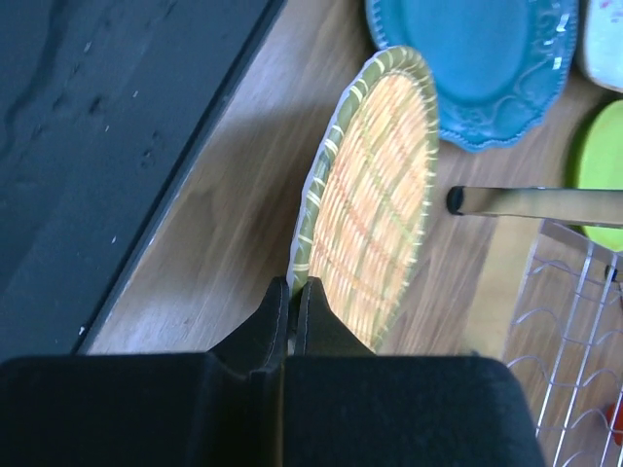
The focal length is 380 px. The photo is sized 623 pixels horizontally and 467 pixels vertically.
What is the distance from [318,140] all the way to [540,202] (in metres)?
0.144

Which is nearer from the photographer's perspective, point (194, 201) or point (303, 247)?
point (303, 247)

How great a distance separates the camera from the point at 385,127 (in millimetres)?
201

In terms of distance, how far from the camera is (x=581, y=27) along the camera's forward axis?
1.047 feet

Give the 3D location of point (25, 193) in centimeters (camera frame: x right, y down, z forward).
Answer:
(-13.1, -1.9, 17.2)

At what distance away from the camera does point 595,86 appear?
0.368 m

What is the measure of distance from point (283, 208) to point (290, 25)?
0.350 feet

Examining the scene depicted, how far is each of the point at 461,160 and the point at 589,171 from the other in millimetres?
166

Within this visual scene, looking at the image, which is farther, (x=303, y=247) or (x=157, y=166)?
(x=157, y=166)

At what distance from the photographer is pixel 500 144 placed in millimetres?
282

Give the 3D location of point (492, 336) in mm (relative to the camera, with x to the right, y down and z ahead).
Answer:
(108, 61, 231)

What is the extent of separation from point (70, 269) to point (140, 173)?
0.057 meters

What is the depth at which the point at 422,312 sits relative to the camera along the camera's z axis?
298 mm

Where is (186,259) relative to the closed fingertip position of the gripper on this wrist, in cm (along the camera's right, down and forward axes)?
(-6.4, -0.7, 6.0)

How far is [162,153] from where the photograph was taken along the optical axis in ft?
0.649

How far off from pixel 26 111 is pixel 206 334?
0.459ft

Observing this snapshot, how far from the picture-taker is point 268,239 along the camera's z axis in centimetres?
23.0

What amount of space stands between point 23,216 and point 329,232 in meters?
0.141

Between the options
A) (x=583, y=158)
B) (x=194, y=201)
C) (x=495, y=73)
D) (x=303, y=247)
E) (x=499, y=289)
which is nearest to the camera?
(x=303, y=247)

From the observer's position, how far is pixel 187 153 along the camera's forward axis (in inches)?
8.04

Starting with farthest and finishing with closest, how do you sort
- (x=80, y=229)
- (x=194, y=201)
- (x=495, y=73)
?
(x=495, y=73) → (x=194, y=201) → (x=80, y=229)

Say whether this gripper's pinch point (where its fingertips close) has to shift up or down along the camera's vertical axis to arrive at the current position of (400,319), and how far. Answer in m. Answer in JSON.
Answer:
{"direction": "down", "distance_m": 0.043}

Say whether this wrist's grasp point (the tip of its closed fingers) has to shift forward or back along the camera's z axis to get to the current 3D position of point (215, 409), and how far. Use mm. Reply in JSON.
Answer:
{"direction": "back", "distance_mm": 107}

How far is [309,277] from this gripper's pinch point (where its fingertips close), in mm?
10

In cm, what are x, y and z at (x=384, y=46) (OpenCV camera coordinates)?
(4.2, -11.3, 22.6)

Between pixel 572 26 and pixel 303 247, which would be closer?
pixel 303 247

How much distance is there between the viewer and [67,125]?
0.177 m
